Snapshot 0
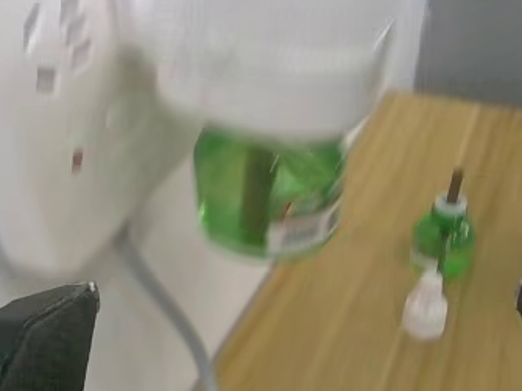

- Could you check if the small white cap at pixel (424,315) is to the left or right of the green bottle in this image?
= right
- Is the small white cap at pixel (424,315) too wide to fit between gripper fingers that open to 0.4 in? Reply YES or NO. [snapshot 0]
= YES
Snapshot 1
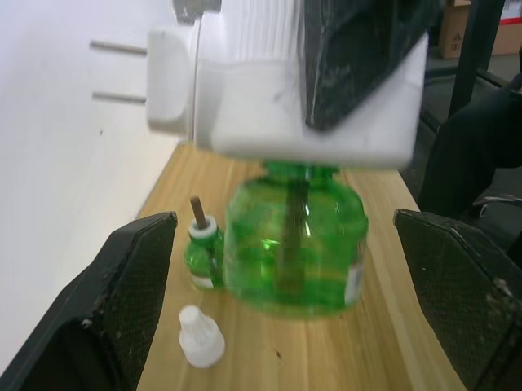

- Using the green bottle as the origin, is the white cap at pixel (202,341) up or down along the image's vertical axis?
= down
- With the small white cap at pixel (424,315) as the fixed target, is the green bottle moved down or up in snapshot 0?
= down
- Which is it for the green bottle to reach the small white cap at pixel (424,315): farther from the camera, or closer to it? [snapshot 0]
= farther
